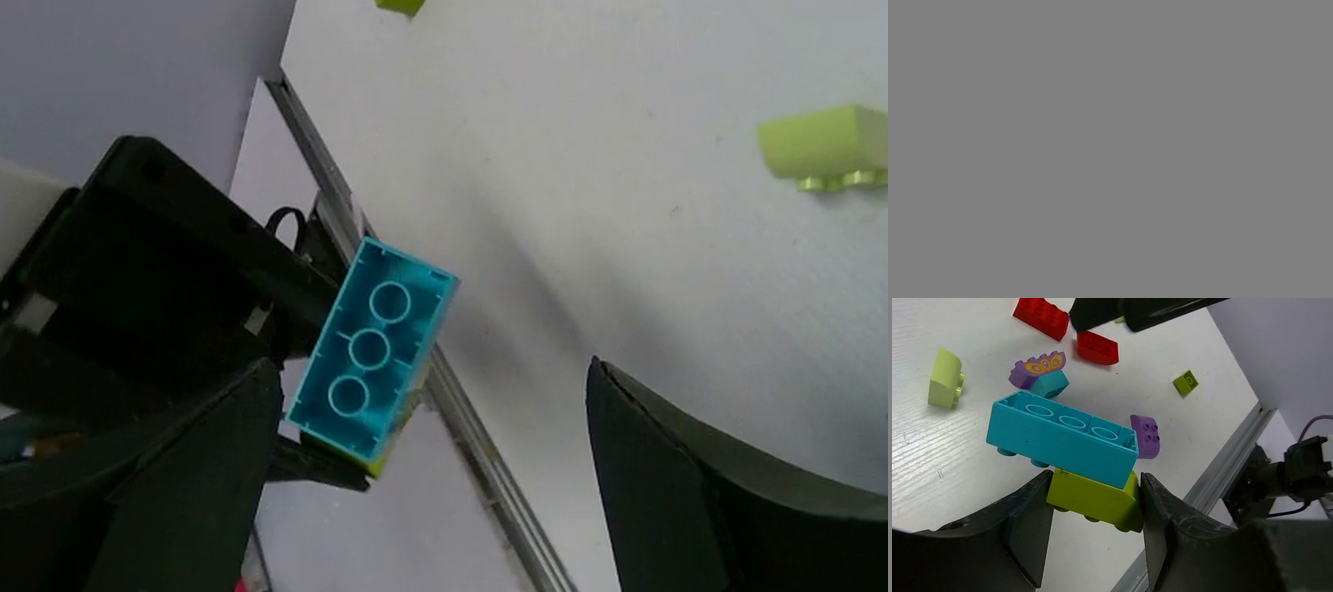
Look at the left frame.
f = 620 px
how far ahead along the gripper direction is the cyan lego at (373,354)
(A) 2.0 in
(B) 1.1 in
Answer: (B)
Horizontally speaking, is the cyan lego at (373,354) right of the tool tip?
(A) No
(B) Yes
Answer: (A)
